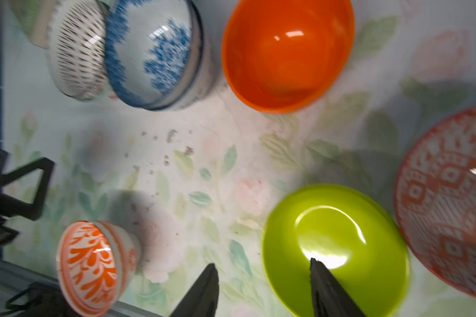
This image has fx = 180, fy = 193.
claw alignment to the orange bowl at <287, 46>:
right: 27 mm / up: 109 mm
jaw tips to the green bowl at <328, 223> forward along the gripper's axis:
83 mm
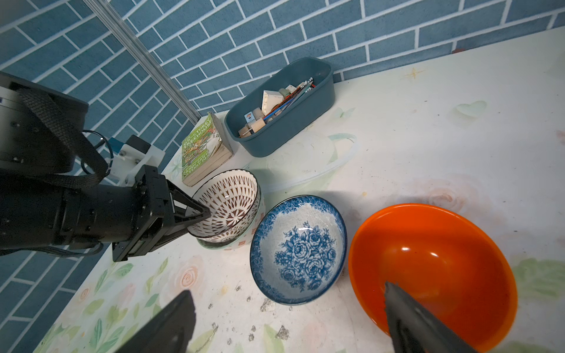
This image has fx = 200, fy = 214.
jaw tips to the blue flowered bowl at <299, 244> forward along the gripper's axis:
145 mm
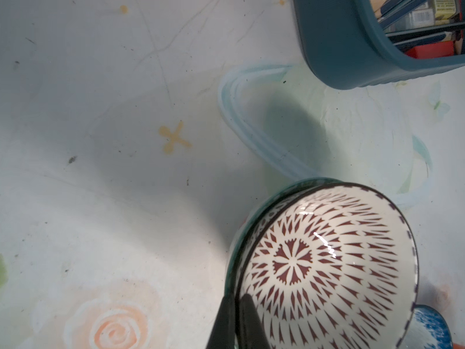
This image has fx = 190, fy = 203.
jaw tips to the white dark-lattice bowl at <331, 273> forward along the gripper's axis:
42 mm
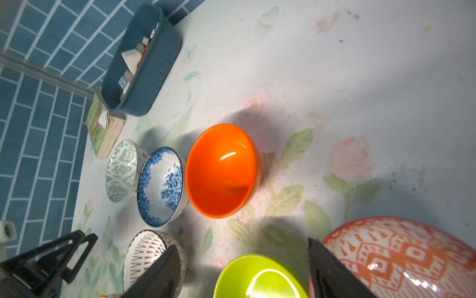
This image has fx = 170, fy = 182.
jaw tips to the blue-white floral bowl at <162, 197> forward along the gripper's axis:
180 mm
